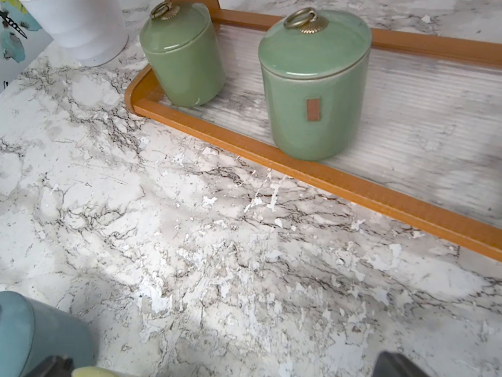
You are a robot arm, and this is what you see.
Tell me if the sage green canister at pixel (313, 52) is on the right or left side of the gripper as shown in the photo.
right

Looking at the picture, would you say the sage green canister at pixel (313, 52) is left or right of the blue canister at pixel (15, 330)?
right

Assess: does a 0.08 m forward motion of the gripper leave the fingertips short of the sage green canister at pixel (313, 52)? Answer yes or no.
yes

